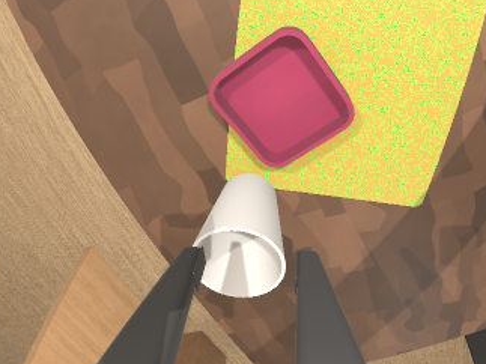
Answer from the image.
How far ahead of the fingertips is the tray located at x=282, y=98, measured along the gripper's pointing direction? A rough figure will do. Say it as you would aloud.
two hundred thirty-two millimetres
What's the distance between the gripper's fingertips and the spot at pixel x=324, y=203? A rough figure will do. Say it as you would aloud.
two hundred seventy-eight millimetres
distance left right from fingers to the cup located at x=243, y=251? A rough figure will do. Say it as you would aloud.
forty millimetres to the left
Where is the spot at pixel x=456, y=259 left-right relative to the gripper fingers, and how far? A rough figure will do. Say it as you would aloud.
two hundred twenty-two millimetres to the right
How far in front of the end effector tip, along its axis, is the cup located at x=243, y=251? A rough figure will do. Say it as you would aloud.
one hundred eighty-eight millimetres
